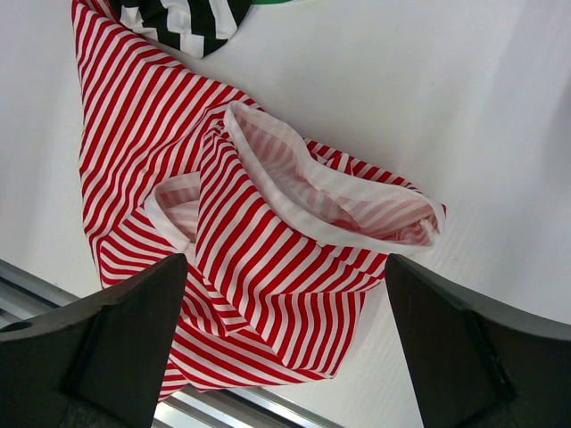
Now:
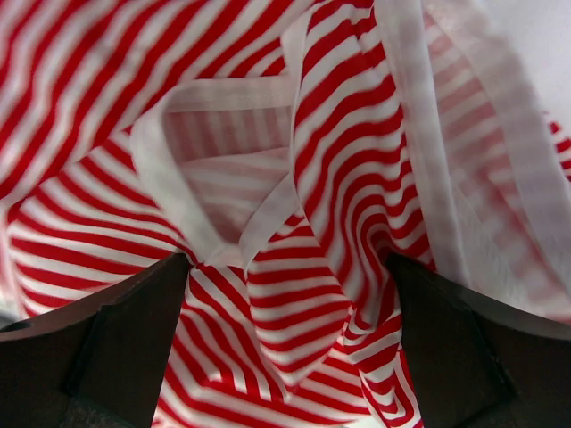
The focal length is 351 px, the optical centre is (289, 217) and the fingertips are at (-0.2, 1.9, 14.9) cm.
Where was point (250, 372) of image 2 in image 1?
[207, 319]
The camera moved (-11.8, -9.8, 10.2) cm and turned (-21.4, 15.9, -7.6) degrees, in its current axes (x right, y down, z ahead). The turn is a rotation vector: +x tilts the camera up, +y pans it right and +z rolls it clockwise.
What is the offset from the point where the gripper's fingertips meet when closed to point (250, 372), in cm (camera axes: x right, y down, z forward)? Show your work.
In image 1: (207, 319)
Lens distortion: small
Without the rotation = (207, 319) rotated by (21.4, -15.9, 7.6) degrees = (93, 169)
Parallax in y = 169 - 372 = -203 px
Pixels from centre = 169 - 217 = -48 px
Depth = (focal length * move down - pixels from centre * move ahead) / parallax = (351 * (-9.8) - (-48) * 10.2) / (-203) = (-3439.8 - (-489.6)) / (-203) = -2950.2 / (-203) = 14.5 cm
Right of the camera = (x - centre x) * depth / focal length = (250 - 289) * 14.5 / 351 = -1.6 cm
Down from the camera = (y - centre y) * depth / focal length = (372 - 217) * 14.5 / 351 = 6.4 cm
From the fingertips = (right, down, depth) - fingertips = (-1.6, 6.4, 14.5) - (-0.2, 1.9, 14.9) = (-1.4, 4.5, -0.4) cm
Between the fingers? no
